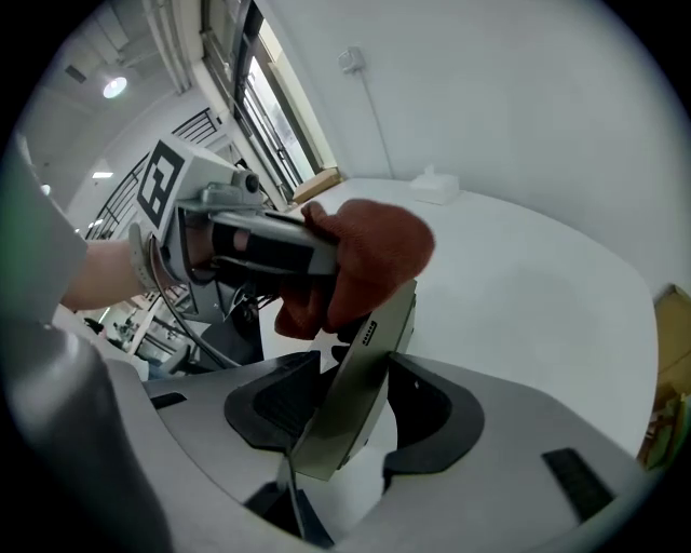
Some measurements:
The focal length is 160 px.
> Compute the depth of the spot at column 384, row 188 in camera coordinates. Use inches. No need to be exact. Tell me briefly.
Close to 22in.
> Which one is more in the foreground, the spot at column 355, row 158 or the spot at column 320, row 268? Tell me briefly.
The spot at column 320, row 268.
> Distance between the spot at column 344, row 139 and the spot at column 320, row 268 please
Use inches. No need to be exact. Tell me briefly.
approx 34in
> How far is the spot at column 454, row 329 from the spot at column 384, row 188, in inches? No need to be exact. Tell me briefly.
Straight line: 21in.
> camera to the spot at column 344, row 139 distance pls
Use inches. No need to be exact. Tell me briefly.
27in.
